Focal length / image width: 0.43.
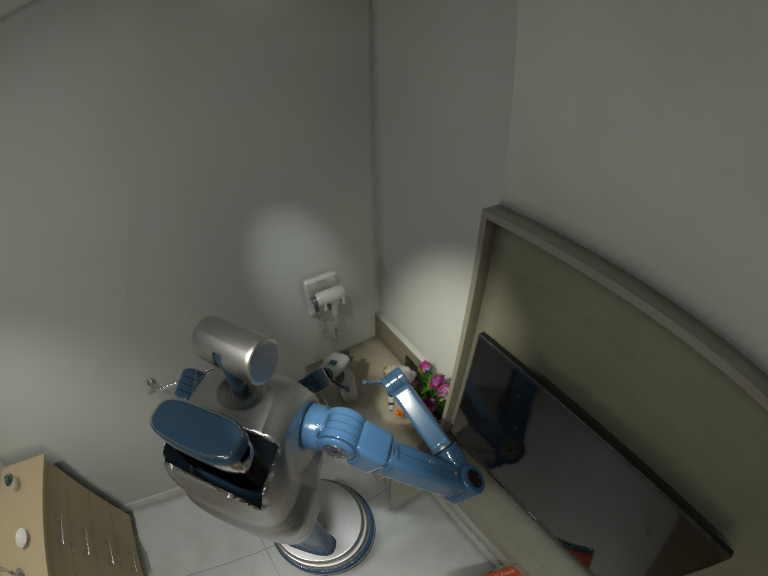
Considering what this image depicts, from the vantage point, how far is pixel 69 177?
2.216 feet

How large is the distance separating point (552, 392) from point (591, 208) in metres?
0.408

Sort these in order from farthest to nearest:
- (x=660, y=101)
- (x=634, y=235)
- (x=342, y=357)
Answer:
1. (x=342, y=357)
2. (x=634, y=235)
3. (x=660, y=101)

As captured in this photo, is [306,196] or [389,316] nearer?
[306,196]

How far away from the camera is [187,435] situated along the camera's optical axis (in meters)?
0.548

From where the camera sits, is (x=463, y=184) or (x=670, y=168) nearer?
(x=670, y=168)

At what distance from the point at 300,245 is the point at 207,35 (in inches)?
35.91

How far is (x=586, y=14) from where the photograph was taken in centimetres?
34.9

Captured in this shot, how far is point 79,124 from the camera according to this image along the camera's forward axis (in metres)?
0.619

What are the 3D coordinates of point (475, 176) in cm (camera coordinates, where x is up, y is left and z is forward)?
(32.7, -26.8, 90.0)

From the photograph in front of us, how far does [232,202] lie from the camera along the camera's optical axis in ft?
3.572

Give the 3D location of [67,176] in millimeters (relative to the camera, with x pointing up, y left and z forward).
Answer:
(364, 1032, 669)

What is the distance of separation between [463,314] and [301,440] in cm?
72.0

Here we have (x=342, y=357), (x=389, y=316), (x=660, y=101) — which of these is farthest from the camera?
(x=389, y=316)

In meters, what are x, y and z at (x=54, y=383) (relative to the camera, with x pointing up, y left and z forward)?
(-0.430, 1.484, 0.896)

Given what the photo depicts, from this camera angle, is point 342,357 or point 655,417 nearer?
point 655,417

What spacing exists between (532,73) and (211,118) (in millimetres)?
958

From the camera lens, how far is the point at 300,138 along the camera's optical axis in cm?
110.6

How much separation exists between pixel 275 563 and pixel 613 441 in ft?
6.387

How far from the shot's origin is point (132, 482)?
4.591 feet

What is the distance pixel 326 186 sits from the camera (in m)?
1.274

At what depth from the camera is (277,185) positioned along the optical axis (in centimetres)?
115.6

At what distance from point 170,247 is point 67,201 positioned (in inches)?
17.47
